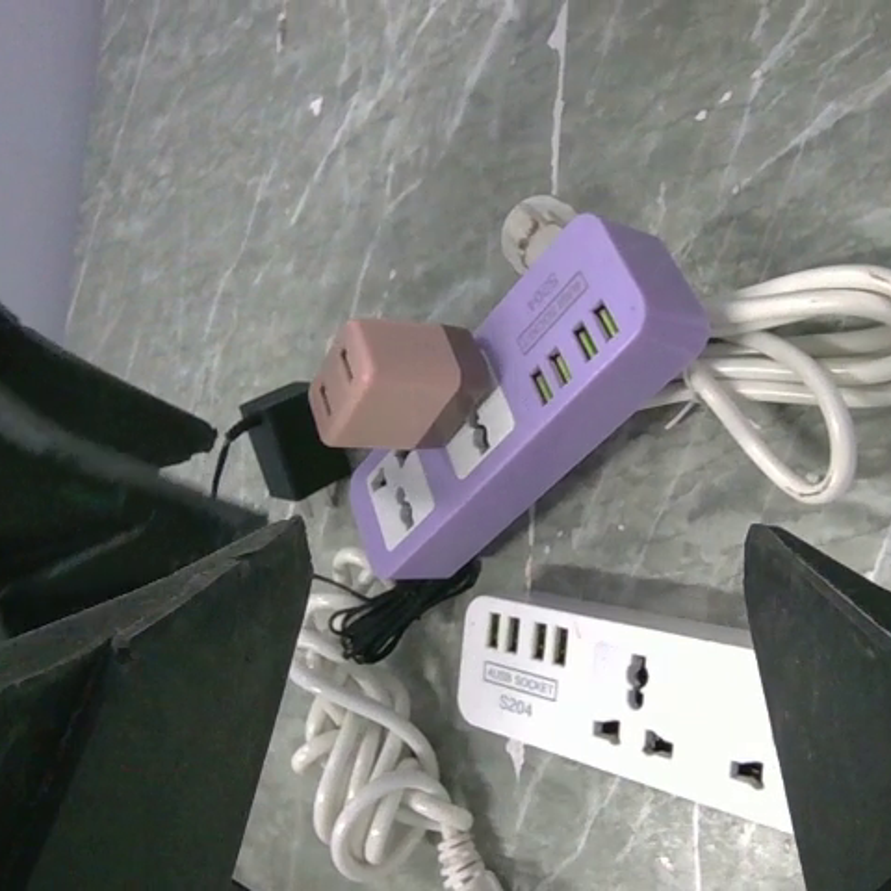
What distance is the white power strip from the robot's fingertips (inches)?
5.1in
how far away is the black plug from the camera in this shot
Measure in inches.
15.1in
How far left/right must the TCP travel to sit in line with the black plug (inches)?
4.6in to the left
